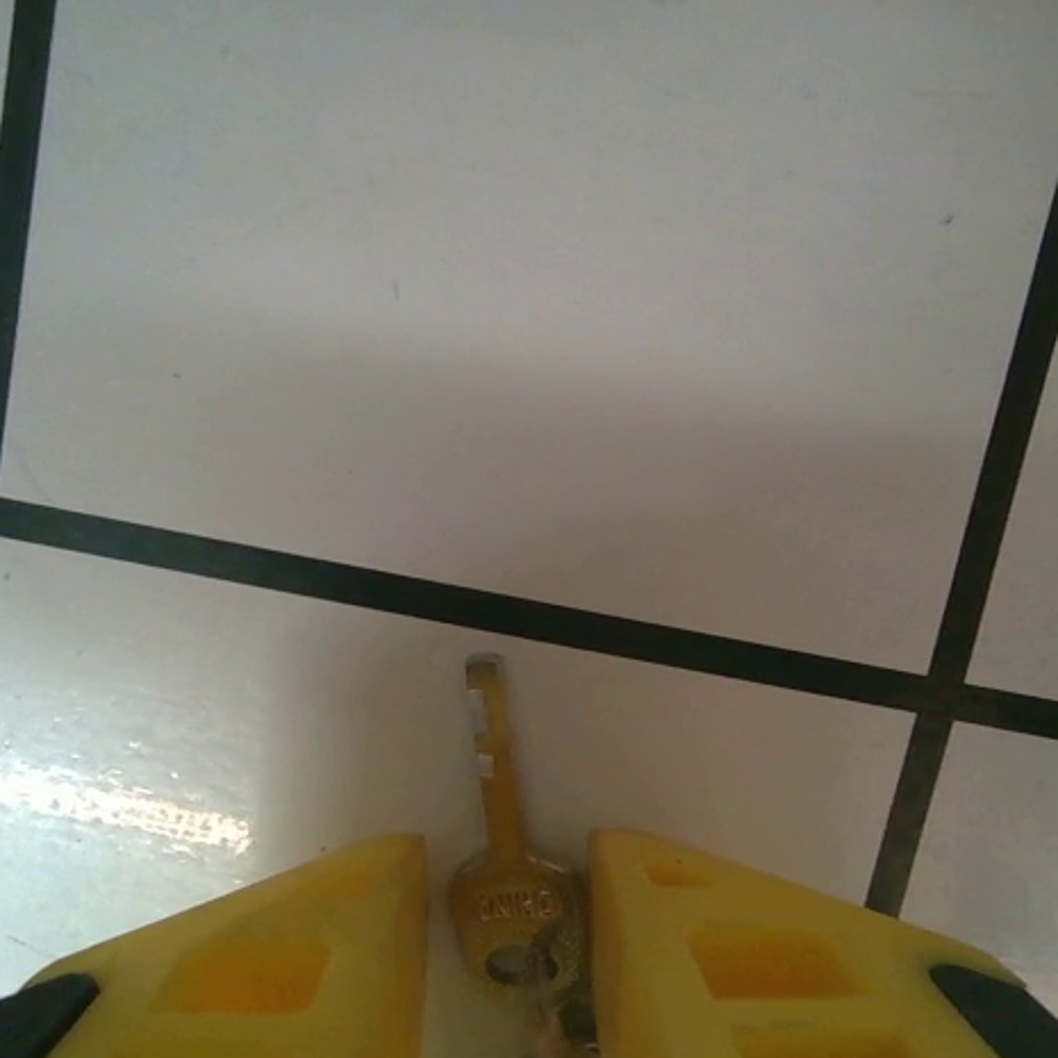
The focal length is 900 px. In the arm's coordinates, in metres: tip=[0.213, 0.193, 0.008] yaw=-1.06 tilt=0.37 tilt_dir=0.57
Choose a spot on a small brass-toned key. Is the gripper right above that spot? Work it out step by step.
Small brass-toned key: at (492, 781)
Where the gripper would land: (506, 882)
Offset right in the picture: about -0.002 m
Offset up in the picture: about 0.011 m
Picture right, in the arm's axes = (cos(yaw), sin(yaw)) = (cos(-1.06), sin(-1.06)) = (0.489, -0.872)
Picture up, in the arm's axes = (-sin(yaw), cos(yaw)) = (0.872, 0.489)
Move = offset right * picture right + offset up * picture up = -0.002 * (0.489, -0.872) + 0.011 * (0.872, 0.489) = (0.009, 0.007) m
New position = tip + move = (0.213, 0.193) + (0.009, 0.007) = (0.222, 0.200) m
Distance to move = sqrt(0.009^2 + 0.007^2) = 0.011 m
Lined up (within 0.02 m)? 0.011 < 0.02, so yes
